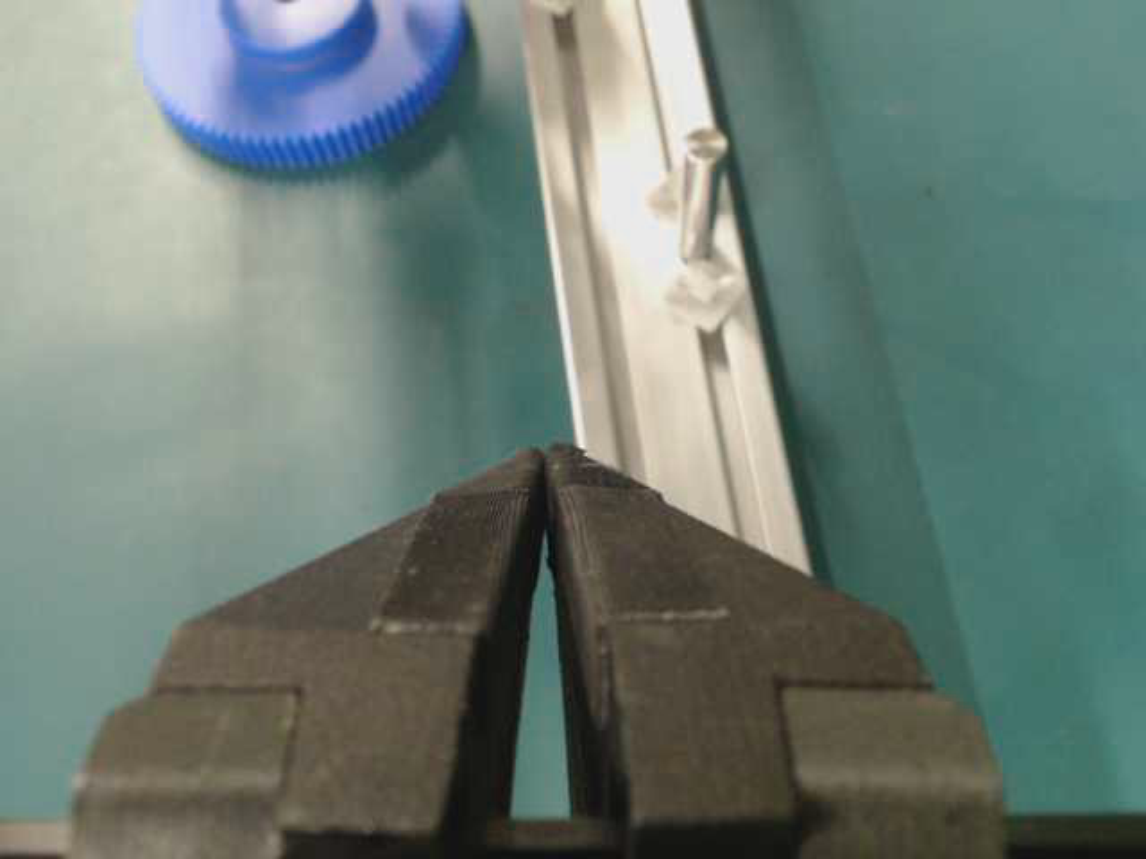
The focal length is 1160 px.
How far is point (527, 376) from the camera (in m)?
0.38
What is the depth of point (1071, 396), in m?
0.36
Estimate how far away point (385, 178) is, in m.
0.41
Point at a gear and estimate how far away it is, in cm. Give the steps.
Pixel: (296, 72)
Edges: (147, 85), (446, 85)
Apparent span = 446 - 147 = 299 px
Actual span ~ 10.8 cm
Distance = focal length * actual span / apparent span = 1160 * 10.8 / 299 = 41.9 cm
